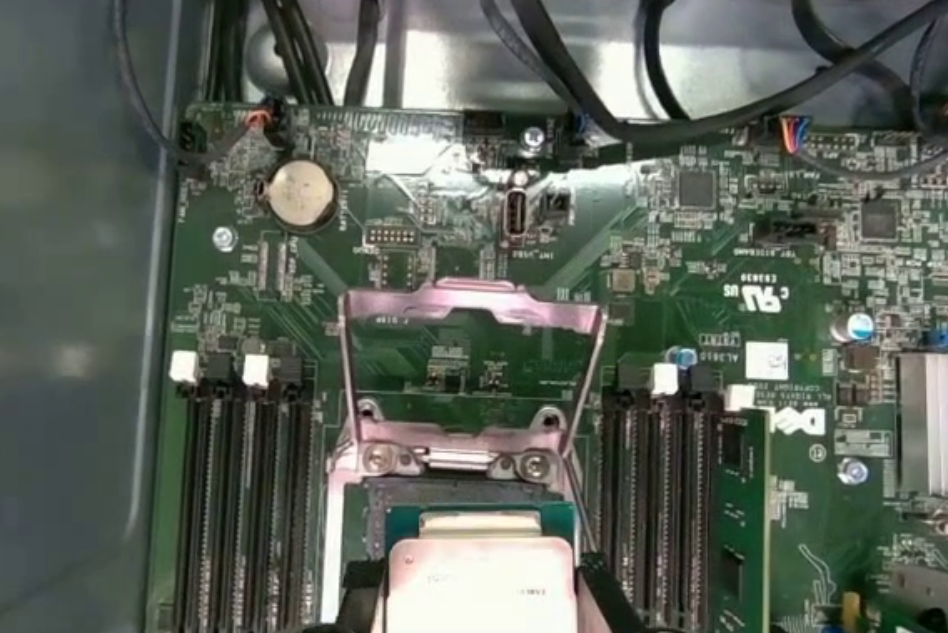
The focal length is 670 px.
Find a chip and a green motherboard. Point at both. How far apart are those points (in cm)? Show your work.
Chip: at (696, 182), depth: about 20.7 cm
Green motherboard: at (763, 291), depth: about 20.4 cm
Difference in the image plane: about 3.9 cm
Depth difference = 20.7 - 20.4 = 0.3 cm
Straight-line distance = sqrt(difference in the image plane^2 + depth difference^2) = sqrt(3.9^2 + 0.3^2) = 3.9 cm
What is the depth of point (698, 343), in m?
0.203
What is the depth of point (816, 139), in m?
0.209
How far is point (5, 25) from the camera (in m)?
0.129
